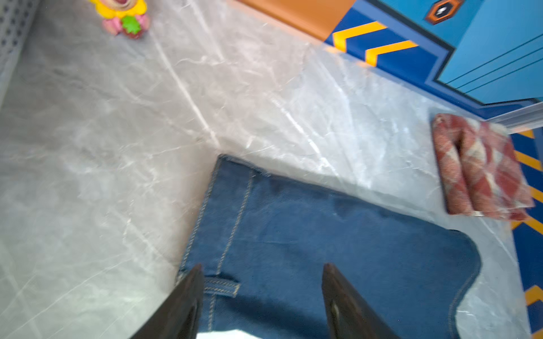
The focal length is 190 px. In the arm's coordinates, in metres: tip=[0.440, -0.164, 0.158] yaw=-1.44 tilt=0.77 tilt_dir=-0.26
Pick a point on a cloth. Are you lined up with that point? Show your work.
Cloth: pixel (276, 225)
Spot straight below the gripper: (224, 245)
Gap right in the picture ≈ 0.054 m
Gap up in the picture ≈ 0.017 m
Picture right, in the arm's axes = (cos(yaw), sin(yaw)) = (cos(-1.44), sin(-1.44)) = (0.130, -0.991)
Picture up, in the arm's axes = (-sin(yaw), cos(yaw)) = (0.991, 0.130)
Move = gap right · picture right + gap up · picture up = 0.054 · (0.130, -0.991) + 0.017 · (0.991, 0.130) = (0.024, -0.051) m
New position = tip + move = (0.440, -0.164) + (0.024, -0.051) = (0.464, -0.215) m
Distance to move = √(0.024² + (-0.051)²) = 0.056 m
Lined up (within 0.02 m)? 0.056 ≥ 0.02, so no
